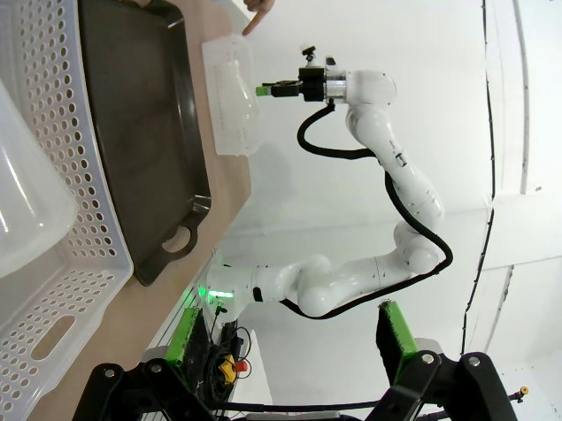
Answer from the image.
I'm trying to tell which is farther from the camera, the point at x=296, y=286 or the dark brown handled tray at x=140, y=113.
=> The point at x=296, y=286.
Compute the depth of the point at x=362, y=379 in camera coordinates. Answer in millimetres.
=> 2061 millimetres.
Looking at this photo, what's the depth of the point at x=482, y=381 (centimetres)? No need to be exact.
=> 8 centimetres.
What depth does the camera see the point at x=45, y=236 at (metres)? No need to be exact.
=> 0.16 metres.
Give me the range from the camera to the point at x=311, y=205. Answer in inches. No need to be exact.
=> 71 inches.
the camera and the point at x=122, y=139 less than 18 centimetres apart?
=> No.
